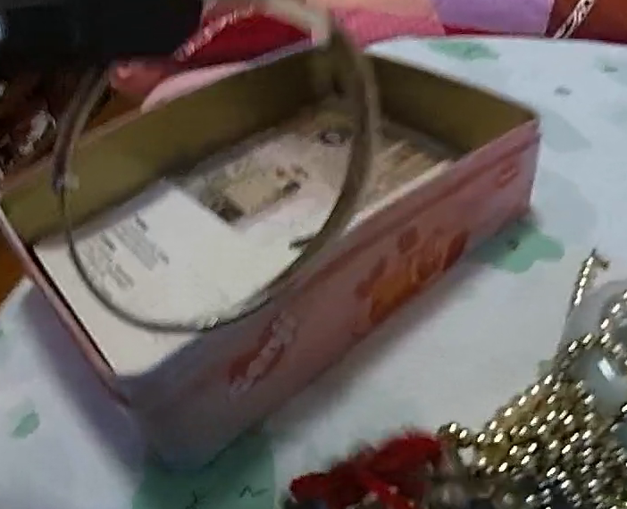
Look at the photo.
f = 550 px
> Okay, the surface at <86, 202> versus the surface at <538, 252>: which one's closer to the camera?
The surface at <538, 252>
> Tell me which of the surface at <127, 374> and the surface at <426, 92> is more distant from the lens.
The surface at <426, 92>
> Depth of the surface at <321, 488> from the viewer? A rough figure will do.
5 inches
> So how far away from us is the surface at <363, 252> in this picture? A rough figure will do.
7 inches
> How far does the surface at <300, 163> lie from the point of view of this shot? A rough figure will do.
11 inches
